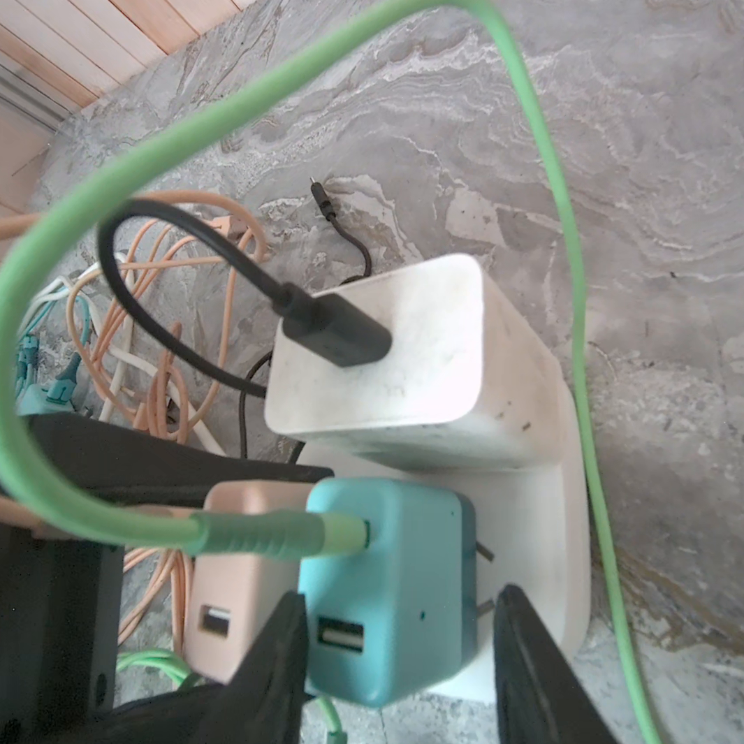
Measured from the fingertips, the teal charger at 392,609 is 0.7 cm away.
